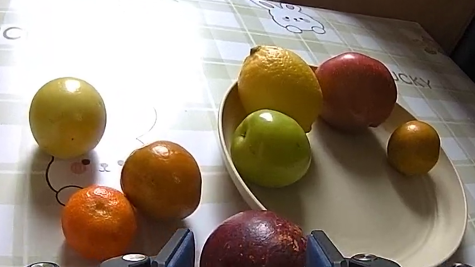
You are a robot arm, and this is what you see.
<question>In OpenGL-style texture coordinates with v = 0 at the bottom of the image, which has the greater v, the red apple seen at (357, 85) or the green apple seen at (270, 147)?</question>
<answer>The red apple</answer>
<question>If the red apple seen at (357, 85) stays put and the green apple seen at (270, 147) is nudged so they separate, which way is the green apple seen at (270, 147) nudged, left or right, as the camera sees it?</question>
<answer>Left</answer>
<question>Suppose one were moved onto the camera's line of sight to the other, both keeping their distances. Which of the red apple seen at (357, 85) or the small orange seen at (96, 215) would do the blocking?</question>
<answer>The small orange</answer>
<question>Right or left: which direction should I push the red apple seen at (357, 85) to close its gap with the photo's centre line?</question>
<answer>Left</answer>
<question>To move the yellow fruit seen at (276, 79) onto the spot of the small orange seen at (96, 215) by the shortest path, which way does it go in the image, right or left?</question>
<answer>Left</answer>
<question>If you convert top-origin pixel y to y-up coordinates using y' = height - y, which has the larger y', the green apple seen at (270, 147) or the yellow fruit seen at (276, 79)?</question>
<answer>The yellow fruit</answer>
